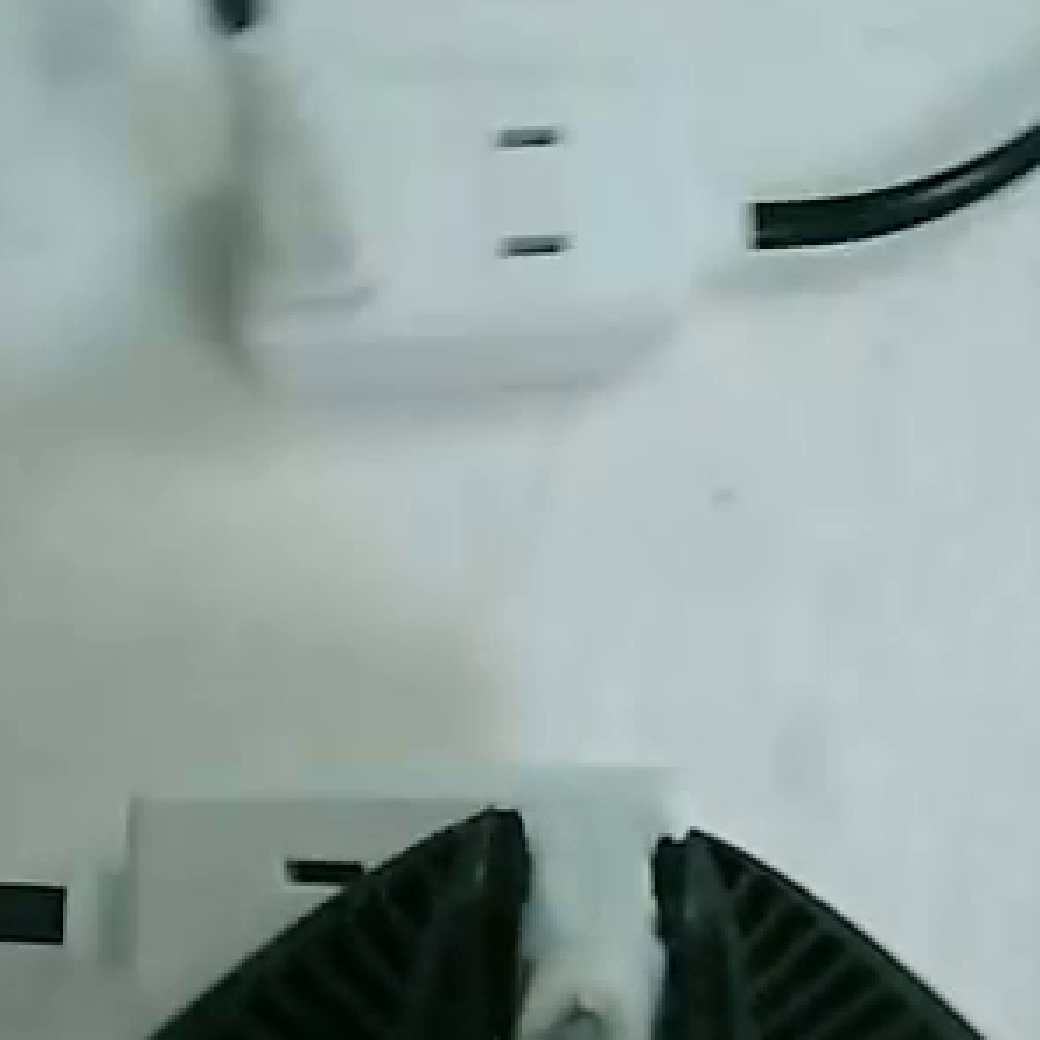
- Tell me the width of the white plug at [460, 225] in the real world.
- 3.3cm
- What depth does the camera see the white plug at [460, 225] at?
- 15.9cm
